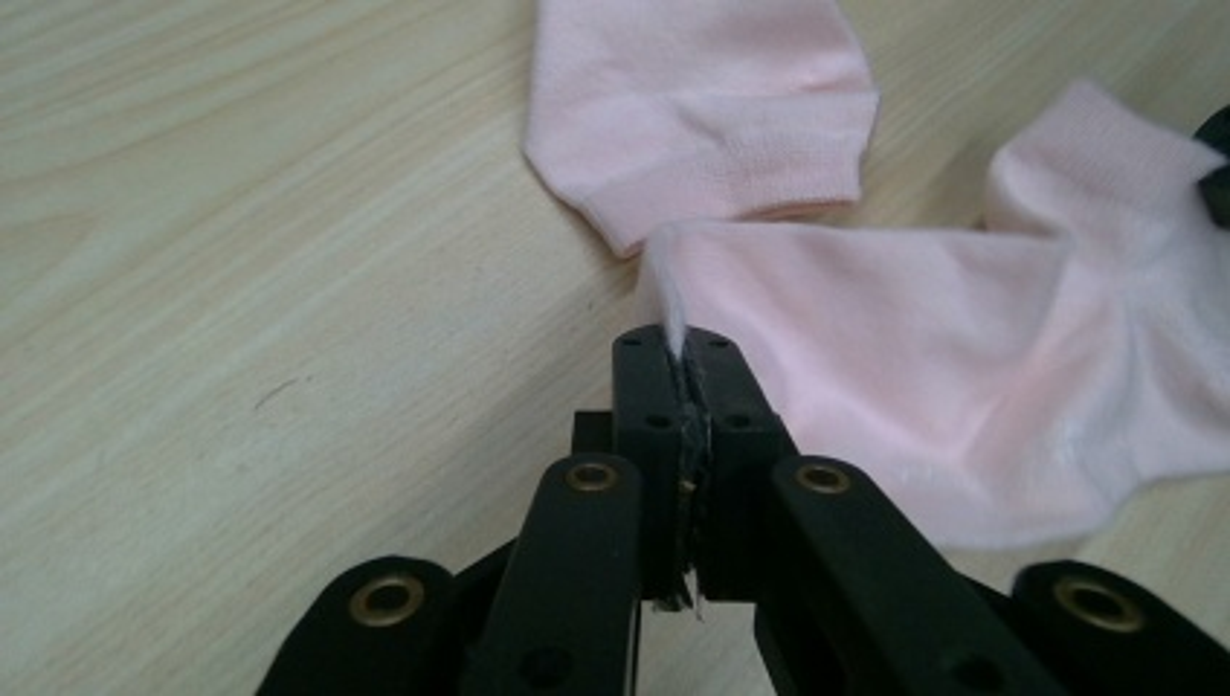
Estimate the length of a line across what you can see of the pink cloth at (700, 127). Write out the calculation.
True span ≈ 8.2 cm
Opposite edges: (529, 127), (868, 127)
Apparent span = 868 − 529 = 339 px
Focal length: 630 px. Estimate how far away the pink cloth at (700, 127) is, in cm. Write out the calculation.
Distance from the camera = focal length × true span ÷ apparent span = 630 × 8.2 ÷ 339 = 15.2 cm
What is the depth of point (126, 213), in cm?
13.8
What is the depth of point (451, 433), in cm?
12.9
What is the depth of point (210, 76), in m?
0.155
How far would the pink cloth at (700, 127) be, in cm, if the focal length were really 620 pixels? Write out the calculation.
Distance from the camera = focal length × true span ÷ apparent span = 620 × 8.2 ÷ 339 = 15.0 cm
